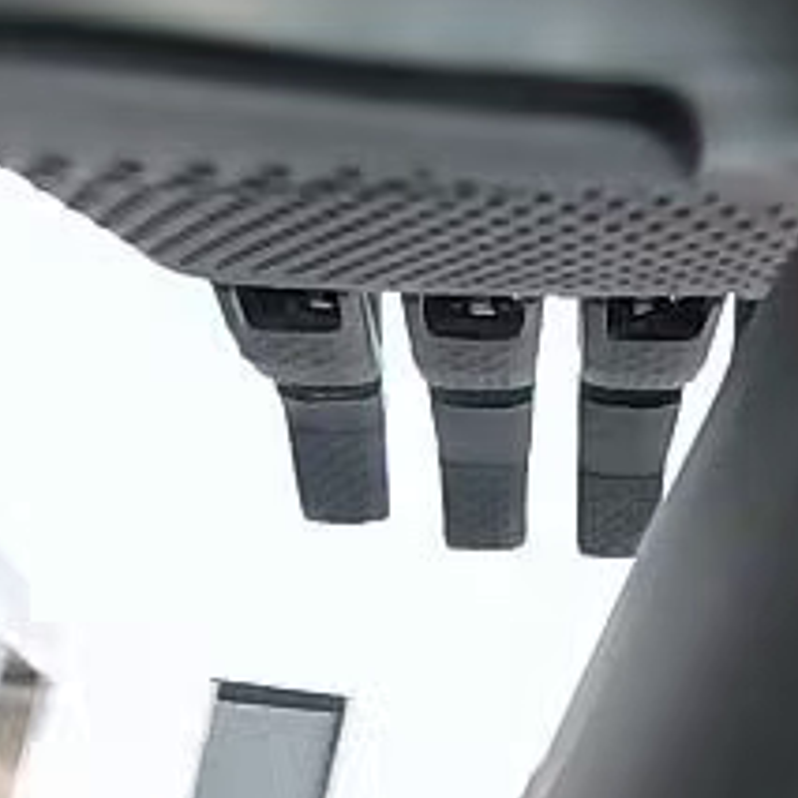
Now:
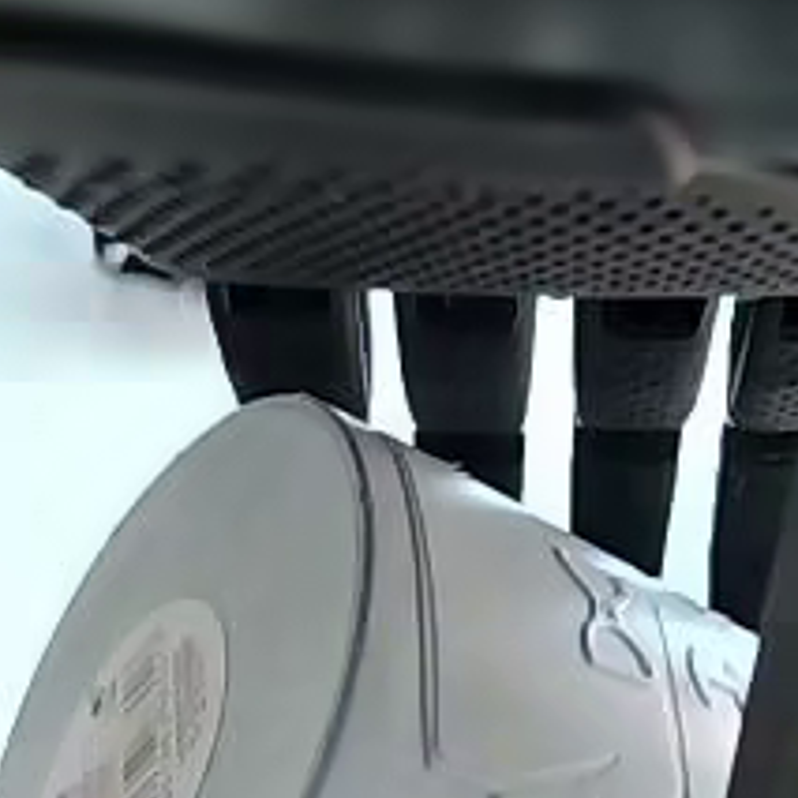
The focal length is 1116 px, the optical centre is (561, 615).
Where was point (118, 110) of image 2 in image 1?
on the gripper
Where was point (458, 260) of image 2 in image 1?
on the gripper
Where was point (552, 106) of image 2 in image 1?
on the gripper
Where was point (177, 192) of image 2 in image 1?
on the gripper
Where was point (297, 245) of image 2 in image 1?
on the gripper
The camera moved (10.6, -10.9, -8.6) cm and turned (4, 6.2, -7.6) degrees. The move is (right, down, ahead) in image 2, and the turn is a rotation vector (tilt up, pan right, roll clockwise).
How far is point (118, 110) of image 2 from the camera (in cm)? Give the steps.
Same point in image 1: it moves with the camera, so can't triangulate
Depth ≈ 5.6 cm
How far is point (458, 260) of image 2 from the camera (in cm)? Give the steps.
Same point in image 1: it moves with the camera, so can't triangulate
Depth ≈ 8.7 cm
